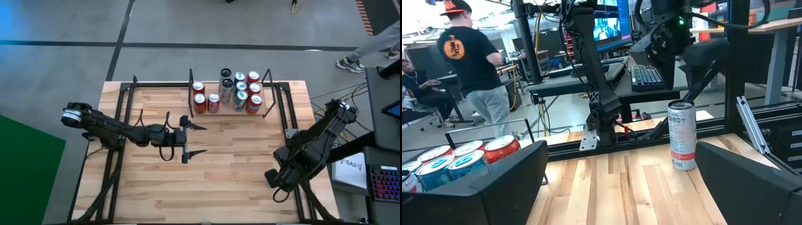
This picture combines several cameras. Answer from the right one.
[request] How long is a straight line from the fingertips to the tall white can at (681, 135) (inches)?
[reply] 14.1
